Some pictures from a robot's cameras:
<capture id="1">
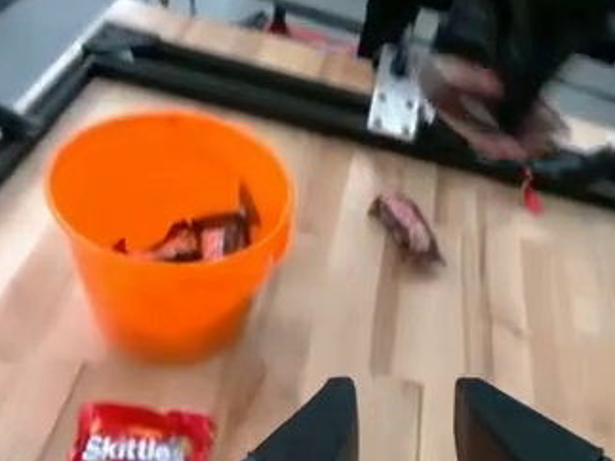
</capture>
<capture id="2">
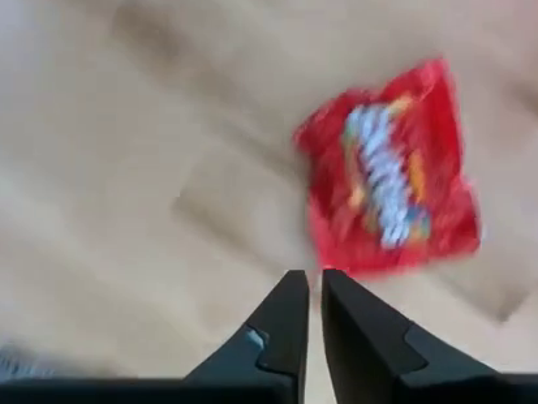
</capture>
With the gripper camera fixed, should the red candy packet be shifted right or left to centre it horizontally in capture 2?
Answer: Left
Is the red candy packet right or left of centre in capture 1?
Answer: Left
